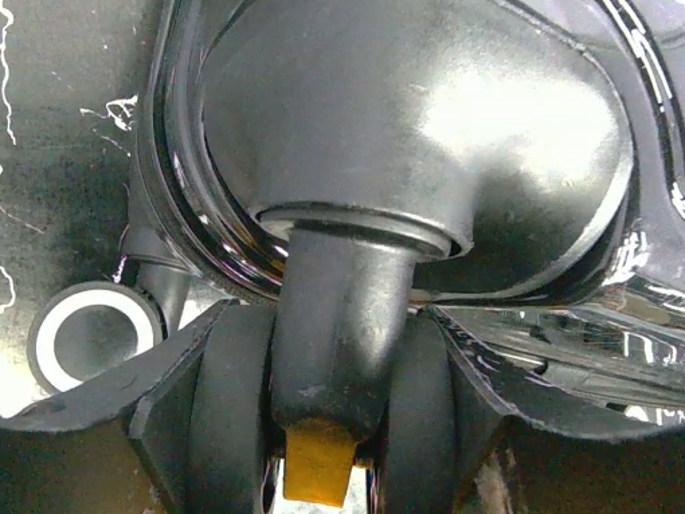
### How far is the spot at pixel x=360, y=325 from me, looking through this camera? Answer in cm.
10.0 centimeters

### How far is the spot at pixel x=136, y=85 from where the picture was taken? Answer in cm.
28.1 centimeters

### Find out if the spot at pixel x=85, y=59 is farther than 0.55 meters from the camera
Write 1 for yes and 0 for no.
0

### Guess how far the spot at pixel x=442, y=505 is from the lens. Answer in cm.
9.9 centimeters

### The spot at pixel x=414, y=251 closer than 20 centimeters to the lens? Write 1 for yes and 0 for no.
1

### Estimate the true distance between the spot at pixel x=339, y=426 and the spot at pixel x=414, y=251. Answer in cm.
3.7 centimeters

